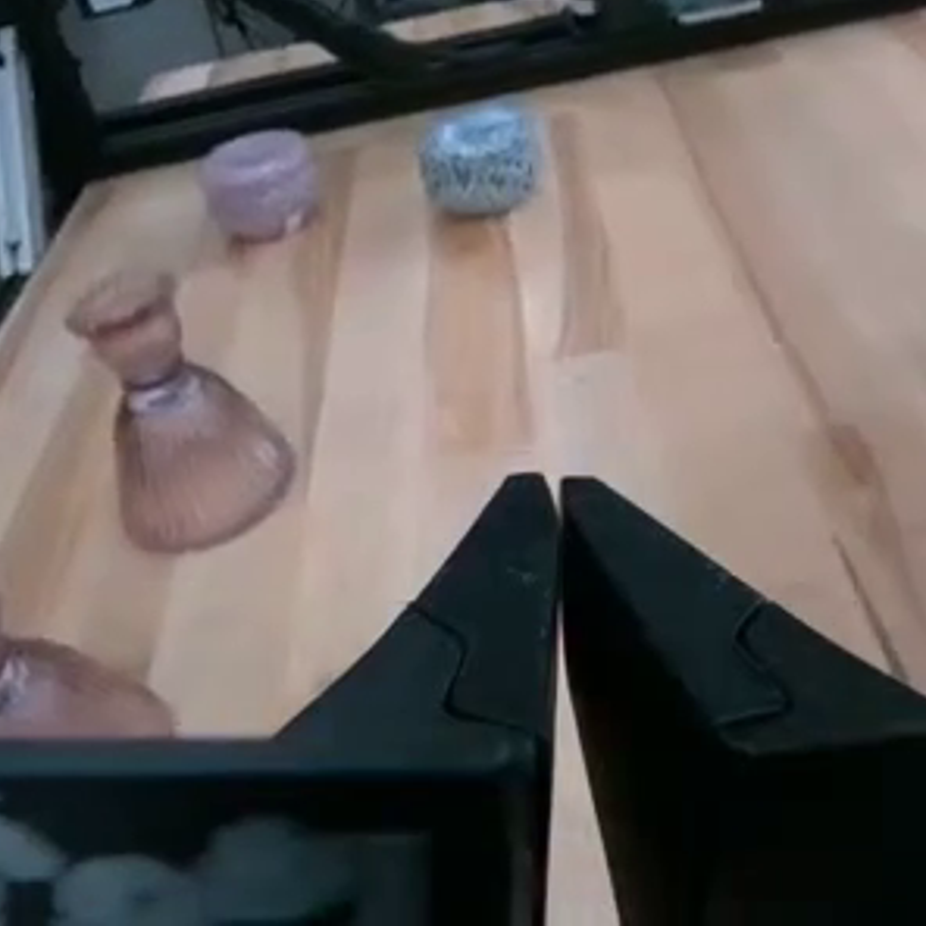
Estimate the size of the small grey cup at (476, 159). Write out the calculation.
True size ≈ 5.7 cm
Edges: (420, 159), (536, 159)
Size in pixels = 536 - 420 = 116 px
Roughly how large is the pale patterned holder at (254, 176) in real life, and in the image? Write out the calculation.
True size ≈ 5.7 cm
Edges: (204, 186), (314, 186)
Size in pixels = 314 - 204 = 110 px
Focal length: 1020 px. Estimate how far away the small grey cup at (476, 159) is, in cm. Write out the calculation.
Distance from the camera = focal length × true size / size in pixels = 1020 × 5.7 / 116 = 50.1 cm
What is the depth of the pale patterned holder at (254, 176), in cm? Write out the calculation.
Distance from the camera = focal length × true size / size in pixels = 1020 × 5.7 / 110 = 52.9 cm
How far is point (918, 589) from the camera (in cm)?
29.2
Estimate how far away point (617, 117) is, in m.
0.578
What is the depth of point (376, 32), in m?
0.631
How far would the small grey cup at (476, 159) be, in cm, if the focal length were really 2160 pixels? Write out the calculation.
Distance from the camera = focal length × true size / size in pixels = 2160 × 5.7 / 116 = 106.1 cm
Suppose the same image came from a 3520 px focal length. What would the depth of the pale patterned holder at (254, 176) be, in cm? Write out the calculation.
Distance from the camera = focal length × true size / size in pixels = 3520 × 5.7 / 110 = 182.4 cm
